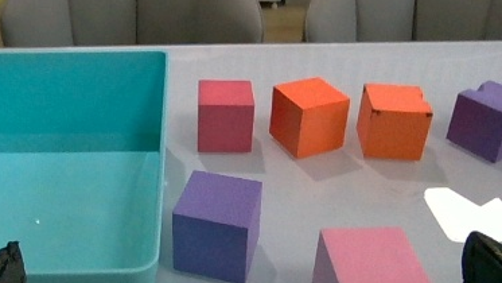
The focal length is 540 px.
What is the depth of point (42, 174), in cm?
55.7
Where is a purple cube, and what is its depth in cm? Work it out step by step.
Position in the image: (217, 210)
Opposite edges: (206, 275), (224, 175)
Size in pixels = √((224 - 206)² + (275 - 175)²) = 102 px
Real size ≈ 8.0 cm
Depth = focal length · real size / size in pixels = 540 · 8.0 / 102 = 42.4 cm
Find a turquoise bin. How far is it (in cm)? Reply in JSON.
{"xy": [35, 150], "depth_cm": 59.3}
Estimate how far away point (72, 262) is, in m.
0.45
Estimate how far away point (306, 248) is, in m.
0.46
